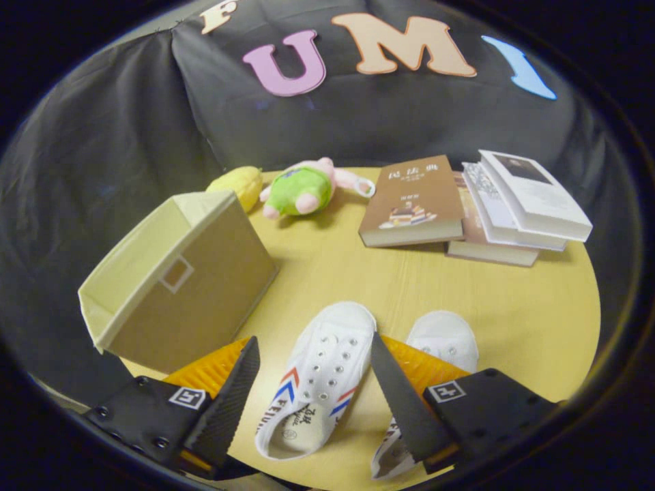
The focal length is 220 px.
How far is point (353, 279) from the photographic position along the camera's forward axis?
13.00 inches

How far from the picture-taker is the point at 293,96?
23.30 inches

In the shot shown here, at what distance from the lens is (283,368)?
0.788 feet

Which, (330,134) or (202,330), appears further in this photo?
(330,134)

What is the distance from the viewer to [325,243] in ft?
1.337

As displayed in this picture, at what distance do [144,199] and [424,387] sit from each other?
0.972m

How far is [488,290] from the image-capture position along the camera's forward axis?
253mm

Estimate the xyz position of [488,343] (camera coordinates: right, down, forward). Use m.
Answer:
(0.202, 0.134, 0.196)

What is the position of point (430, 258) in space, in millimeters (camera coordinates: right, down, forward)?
(161, 21, 325)

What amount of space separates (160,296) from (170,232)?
0.232m

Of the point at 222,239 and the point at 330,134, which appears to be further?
the point at 330,134

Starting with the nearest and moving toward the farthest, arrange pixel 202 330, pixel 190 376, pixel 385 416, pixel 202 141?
pixel 190 376, pixel 385 416, pixel 202 330, pixel 202 141

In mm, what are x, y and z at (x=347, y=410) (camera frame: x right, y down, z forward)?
(26, 210, 183)

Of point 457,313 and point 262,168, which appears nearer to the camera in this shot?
point 457,313

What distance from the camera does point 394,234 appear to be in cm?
33.2

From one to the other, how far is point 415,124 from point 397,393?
28.37 inches

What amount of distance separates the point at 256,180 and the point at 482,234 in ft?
1.786

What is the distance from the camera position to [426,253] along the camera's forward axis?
335 mm

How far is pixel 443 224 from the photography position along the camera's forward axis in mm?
287

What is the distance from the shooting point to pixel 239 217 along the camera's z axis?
28.6cm

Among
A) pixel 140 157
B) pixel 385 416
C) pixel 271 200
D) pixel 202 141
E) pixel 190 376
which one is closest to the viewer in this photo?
pixel 190 376

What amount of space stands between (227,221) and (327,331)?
0.196m

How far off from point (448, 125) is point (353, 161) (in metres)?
0.363
